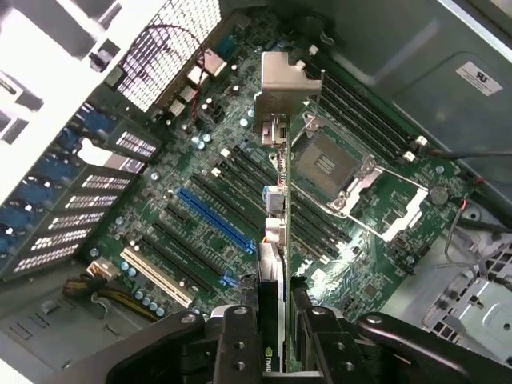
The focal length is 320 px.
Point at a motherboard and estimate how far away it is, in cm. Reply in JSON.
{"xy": [182, 236], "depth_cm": 32.6}
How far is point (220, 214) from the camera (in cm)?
32.6
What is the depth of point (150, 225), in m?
0.325
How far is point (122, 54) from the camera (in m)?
0.177
